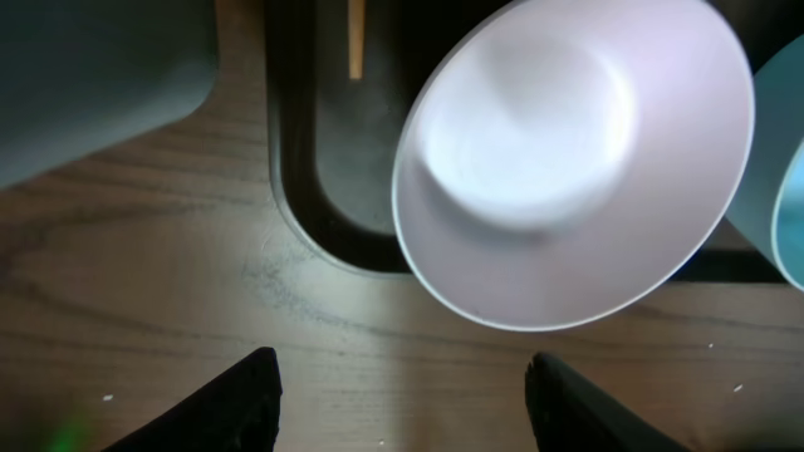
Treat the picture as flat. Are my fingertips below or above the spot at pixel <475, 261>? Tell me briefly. In the picture, the fingertips are below the spot at pixel <475, 261>.
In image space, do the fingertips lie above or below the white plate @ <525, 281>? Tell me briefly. In the picture, the fingertips are below the white plate @ <525, 281>.
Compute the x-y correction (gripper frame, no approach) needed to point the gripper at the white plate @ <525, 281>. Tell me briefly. You'd move 2.0 in right and 1.0 in down.
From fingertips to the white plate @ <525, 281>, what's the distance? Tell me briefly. Looks like 3.7 in.
